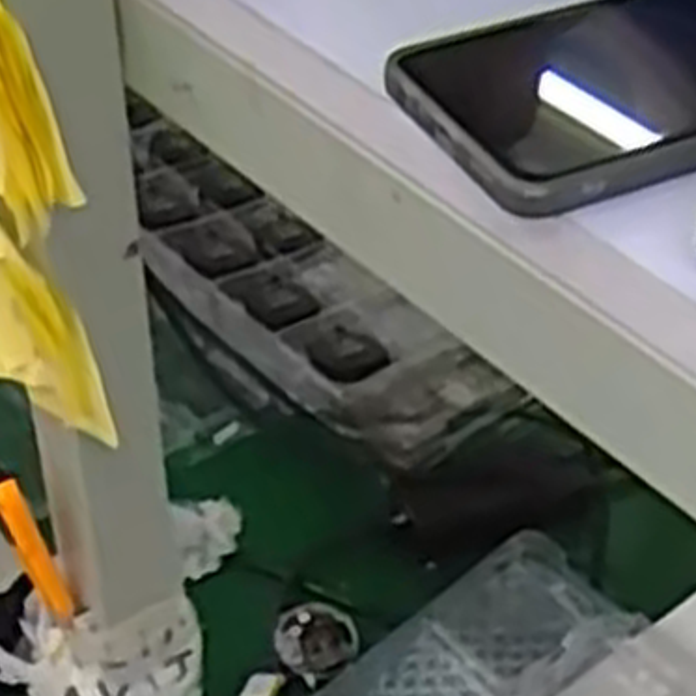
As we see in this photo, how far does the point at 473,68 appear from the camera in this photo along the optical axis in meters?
0.490

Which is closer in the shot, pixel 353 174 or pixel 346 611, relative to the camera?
pixel 353 174

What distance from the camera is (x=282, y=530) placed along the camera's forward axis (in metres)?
0.878

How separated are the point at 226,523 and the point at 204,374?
0.350 metres

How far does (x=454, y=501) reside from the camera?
88.8 cm

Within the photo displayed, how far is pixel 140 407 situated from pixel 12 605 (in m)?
0.221

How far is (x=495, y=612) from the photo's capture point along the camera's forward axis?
30.90 inches

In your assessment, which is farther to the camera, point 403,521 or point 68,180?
point 403,521

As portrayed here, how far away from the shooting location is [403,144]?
386 mm

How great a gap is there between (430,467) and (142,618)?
270 millimetres

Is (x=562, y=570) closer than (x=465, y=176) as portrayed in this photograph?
No

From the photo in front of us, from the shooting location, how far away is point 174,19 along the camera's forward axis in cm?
45.9

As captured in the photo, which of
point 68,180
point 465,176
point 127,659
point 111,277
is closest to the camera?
point 465,176

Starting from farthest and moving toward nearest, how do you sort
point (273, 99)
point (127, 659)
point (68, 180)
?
1. point (127, 659)
2. point (68, 180)
3. point (273, 99)

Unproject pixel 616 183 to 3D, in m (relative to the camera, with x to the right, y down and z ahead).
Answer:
(0.066, -0.040, 0.357)

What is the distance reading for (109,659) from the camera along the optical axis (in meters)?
0.677

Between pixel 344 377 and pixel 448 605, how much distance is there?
0.166 meters

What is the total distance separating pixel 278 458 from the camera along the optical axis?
0.903 meters

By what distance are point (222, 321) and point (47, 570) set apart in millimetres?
329

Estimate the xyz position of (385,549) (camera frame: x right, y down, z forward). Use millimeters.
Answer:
(22, 118, 873)

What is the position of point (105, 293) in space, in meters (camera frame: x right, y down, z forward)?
(-0.091, -0.021, 0.563)

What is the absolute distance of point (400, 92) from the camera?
38.4 cm

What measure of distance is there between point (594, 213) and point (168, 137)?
765mm
